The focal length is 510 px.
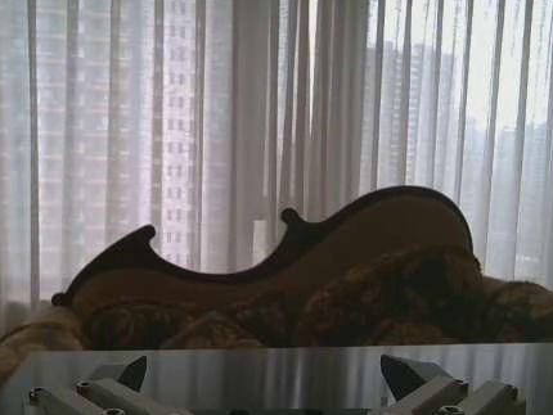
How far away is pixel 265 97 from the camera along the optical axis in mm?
2567

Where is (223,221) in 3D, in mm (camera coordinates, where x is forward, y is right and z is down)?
(2522, -269, 72)

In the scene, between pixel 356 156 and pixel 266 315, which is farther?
pixel 356 156

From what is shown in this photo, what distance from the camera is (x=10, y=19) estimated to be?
7.423 feet

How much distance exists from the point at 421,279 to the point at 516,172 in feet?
4.73

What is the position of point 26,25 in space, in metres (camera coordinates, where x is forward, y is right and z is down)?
(2.277, -1.134, -0.828)

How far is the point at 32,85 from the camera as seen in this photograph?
7.491ft

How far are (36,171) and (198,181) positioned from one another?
2.480 ft

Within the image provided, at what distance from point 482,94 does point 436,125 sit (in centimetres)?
31.5

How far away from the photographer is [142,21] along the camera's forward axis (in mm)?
2403

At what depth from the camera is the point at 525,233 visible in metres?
2.95

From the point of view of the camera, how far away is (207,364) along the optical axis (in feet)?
2.03

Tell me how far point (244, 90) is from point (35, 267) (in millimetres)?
1320

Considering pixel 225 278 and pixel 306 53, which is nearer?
pixel 225 278

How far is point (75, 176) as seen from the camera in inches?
92.04

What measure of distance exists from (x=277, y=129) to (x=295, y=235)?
30.23 inches

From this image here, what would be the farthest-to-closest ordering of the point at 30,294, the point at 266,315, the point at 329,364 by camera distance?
the point at 30,294 > the point at 266,315 > the point at 329,364

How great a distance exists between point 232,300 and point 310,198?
0.97 metres

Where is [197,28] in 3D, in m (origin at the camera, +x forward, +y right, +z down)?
(2.471, -0.382, -0.851)

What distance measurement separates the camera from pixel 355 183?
2.72m

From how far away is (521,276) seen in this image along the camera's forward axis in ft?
9.68

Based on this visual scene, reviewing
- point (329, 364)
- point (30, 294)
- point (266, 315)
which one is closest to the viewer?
point (329, 364)

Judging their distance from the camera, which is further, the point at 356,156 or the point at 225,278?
the point at 356,156
